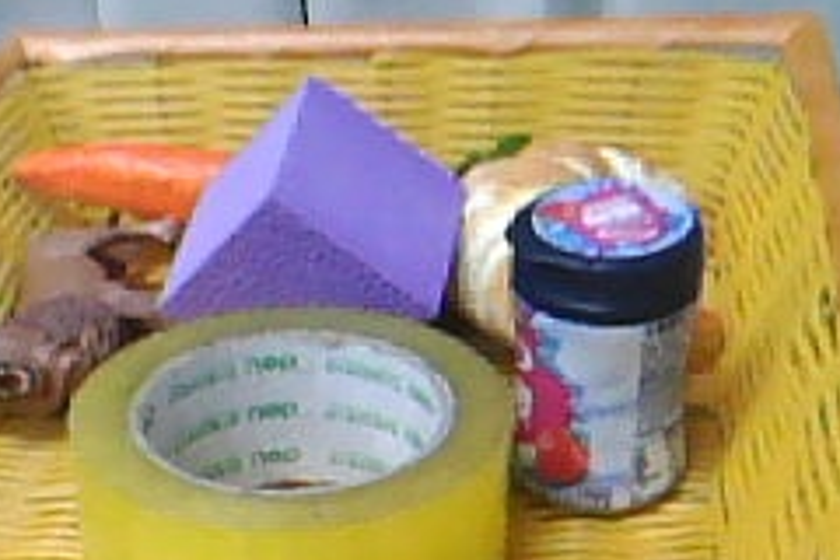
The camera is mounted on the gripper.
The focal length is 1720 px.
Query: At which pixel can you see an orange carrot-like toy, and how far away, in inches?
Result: column 124, row 176, 22 inches
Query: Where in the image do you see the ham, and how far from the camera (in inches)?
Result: I don't see the ham anywhere in the frame.
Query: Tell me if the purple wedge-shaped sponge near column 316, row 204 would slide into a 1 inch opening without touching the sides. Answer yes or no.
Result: No.
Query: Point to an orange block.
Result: I don't see any orange block in this image.
